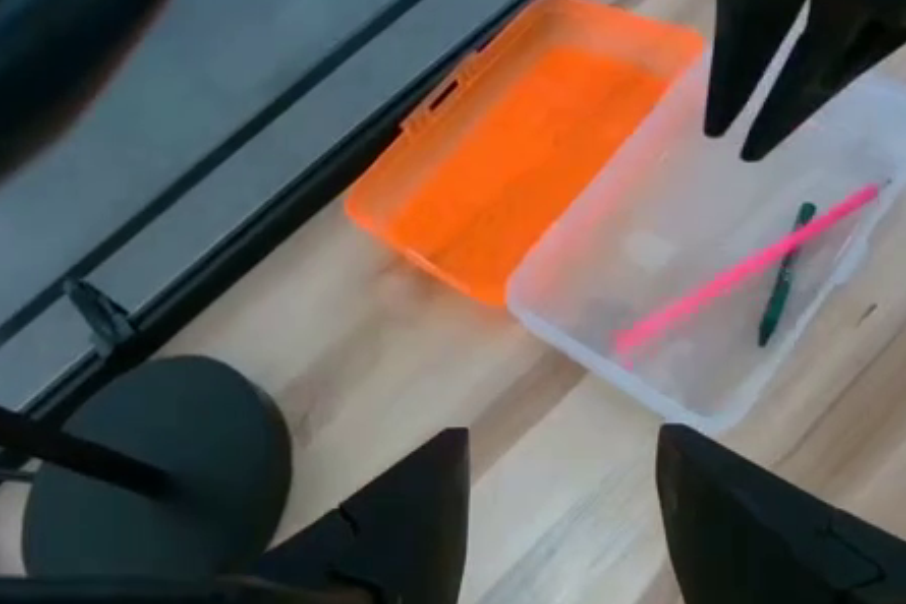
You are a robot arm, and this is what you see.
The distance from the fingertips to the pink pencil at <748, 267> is 27.4 cm.
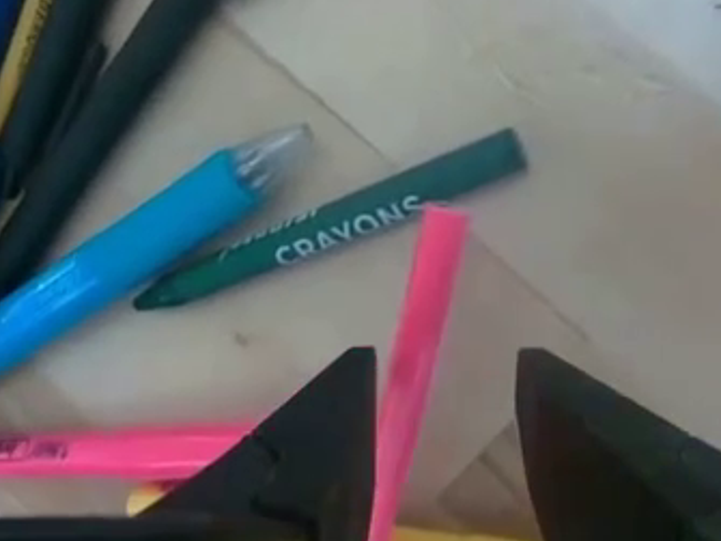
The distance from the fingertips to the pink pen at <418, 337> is 1.5 cm.
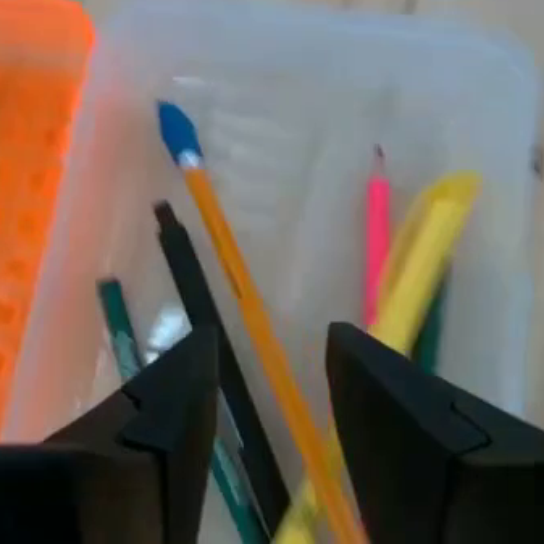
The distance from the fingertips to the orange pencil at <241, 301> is 6.4 cm.
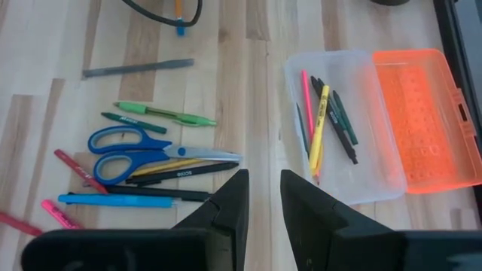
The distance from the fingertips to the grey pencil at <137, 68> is 30.9 cm.
